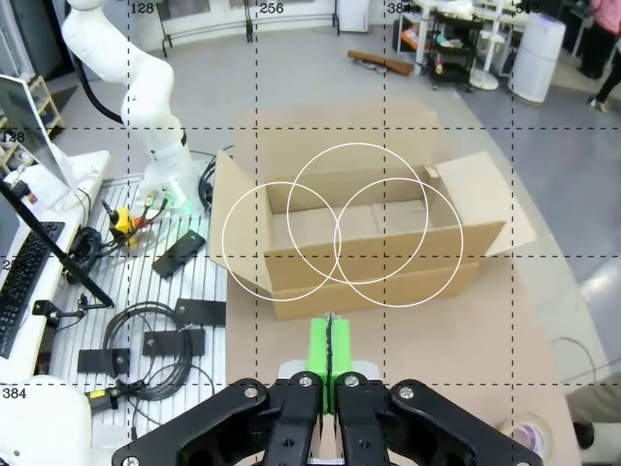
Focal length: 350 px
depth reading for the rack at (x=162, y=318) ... 77 centimeters
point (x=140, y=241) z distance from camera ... 91 centimeters
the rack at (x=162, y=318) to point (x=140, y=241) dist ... 27 centimeters
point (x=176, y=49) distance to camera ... 349 centimeters
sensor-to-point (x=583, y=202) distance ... 194 centimeters
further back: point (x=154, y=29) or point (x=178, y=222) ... Point (x=154, y=29)
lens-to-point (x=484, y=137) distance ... 234 centimeters
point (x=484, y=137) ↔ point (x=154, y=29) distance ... 365 centimeters
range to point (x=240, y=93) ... 271 centimeters
